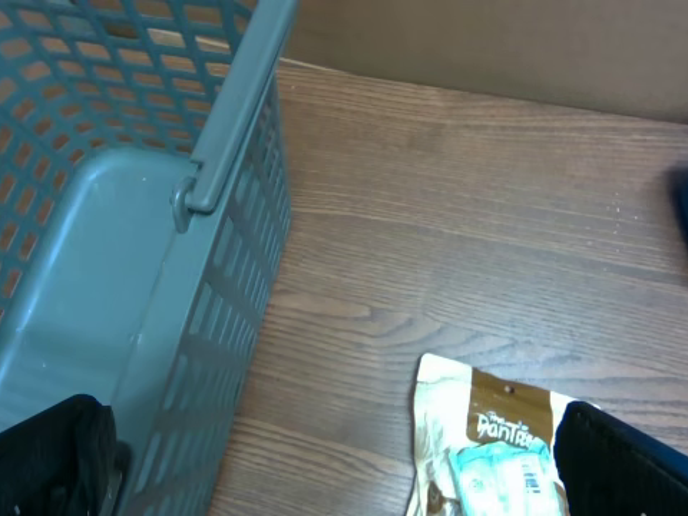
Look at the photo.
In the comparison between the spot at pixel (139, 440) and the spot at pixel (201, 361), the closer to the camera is the spot at pixel (139, 440).
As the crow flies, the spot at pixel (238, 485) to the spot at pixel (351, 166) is 318 mm.
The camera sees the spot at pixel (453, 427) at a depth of 369 mm.
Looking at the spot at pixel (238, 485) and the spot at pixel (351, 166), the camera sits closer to the spot at pixel (238, 485).
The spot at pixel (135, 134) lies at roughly 447 mm from the camera.
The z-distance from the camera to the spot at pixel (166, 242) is 449 mm.
